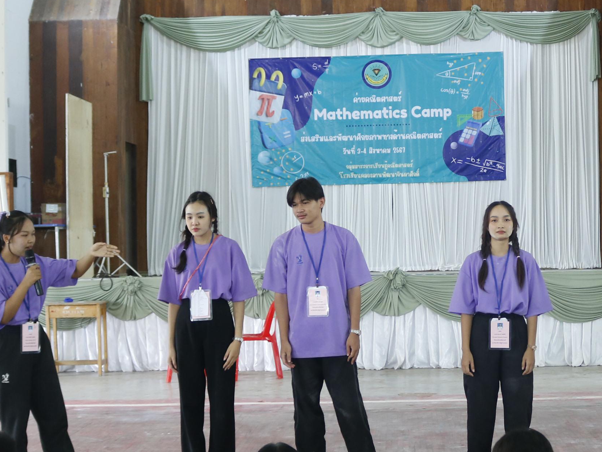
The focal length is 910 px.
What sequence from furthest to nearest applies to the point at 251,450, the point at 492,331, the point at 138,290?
1. the point at 138,290
2. the point at 251,450
3. the point at 492,331

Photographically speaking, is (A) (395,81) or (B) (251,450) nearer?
(B) (251,450)

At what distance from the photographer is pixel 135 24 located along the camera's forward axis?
12219 millimetres

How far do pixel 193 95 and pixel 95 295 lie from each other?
13.9 ft

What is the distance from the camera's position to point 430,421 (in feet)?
19.9

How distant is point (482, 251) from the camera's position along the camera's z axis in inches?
171

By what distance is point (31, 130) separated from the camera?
11604 millimetres

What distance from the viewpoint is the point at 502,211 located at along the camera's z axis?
4215mm

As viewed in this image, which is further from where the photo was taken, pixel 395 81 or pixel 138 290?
pixel 395 81

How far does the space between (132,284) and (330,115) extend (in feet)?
13.8

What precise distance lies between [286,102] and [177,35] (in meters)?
1.66

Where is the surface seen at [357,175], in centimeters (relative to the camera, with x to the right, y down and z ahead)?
(76, -67, 1202)

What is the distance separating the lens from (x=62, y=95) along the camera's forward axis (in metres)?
11.6

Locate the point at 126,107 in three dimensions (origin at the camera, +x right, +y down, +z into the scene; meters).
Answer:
(-2.17, -1.49, 11.87)

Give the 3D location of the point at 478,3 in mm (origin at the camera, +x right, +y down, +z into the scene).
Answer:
(2329, -2919, 11792)

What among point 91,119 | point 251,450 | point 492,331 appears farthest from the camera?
point 91,119

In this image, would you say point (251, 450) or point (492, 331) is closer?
point (492, 331)

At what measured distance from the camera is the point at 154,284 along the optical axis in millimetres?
8843

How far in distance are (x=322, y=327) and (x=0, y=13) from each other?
8061 mm

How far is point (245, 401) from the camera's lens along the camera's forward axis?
6997 millimetres

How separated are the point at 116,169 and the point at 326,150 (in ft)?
8.69

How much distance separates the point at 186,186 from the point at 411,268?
317 cm

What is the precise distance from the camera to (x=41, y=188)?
11580 mm
